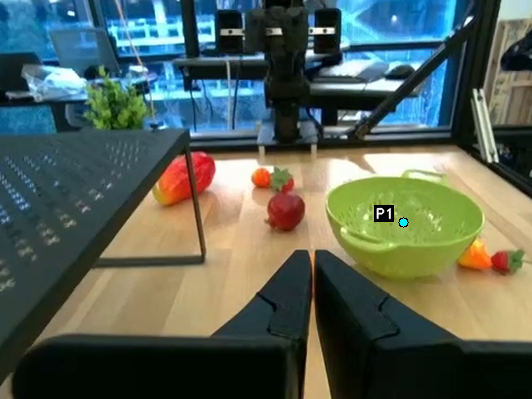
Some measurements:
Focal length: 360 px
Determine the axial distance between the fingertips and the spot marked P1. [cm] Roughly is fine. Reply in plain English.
Roughly 26 centimetres ahead of the tips.
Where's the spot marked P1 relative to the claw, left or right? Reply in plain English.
For the spot marked P1, it's right.
